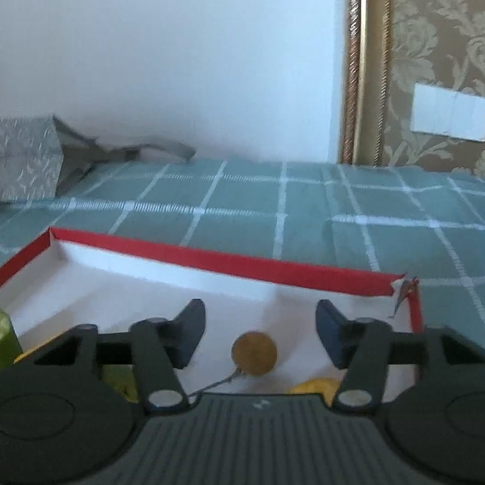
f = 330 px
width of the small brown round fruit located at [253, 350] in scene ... 2.6 centimetres
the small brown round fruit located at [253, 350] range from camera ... 17.4 centimetres
